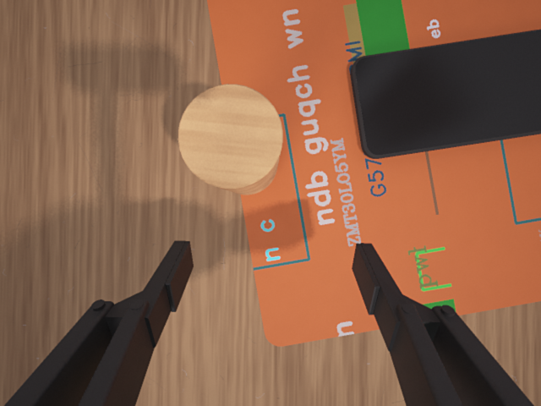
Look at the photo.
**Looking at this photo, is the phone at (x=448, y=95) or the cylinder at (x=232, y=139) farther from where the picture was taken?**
The phone is more distant.

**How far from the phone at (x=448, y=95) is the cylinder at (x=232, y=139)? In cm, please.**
That's roughly 17.7 cm.

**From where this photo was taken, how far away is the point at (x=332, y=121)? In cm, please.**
Estimated at 21.7 cm.

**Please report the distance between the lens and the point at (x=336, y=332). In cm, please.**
The point at (x=336, y=332) sits about 21.6 cm away.

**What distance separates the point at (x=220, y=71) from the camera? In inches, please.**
Estimated at 8.5 in.

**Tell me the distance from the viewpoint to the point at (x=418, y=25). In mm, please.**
I'd say 217 mm.

